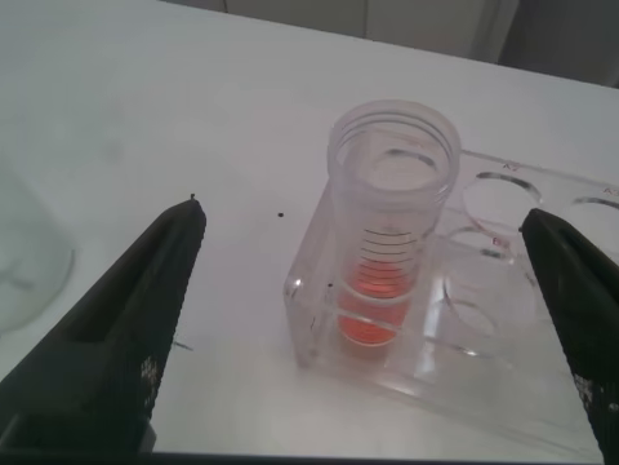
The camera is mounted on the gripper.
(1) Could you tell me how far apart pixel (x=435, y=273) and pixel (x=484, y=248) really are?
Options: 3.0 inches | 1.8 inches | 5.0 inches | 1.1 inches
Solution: 1.1 inches
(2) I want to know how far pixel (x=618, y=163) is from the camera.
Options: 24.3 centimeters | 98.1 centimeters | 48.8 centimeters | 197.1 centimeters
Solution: 24.3 centimeters
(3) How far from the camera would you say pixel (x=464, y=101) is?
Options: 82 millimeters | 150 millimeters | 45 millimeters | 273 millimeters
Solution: 273 millimeters
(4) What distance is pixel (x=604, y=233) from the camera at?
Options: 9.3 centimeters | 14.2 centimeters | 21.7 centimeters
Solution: 21.7 centimeters
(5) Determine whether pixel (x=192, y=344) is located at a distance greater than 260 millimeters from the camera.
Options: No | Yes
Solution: No
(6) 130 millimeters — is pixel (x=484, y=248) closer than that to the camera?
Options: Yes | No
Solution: No
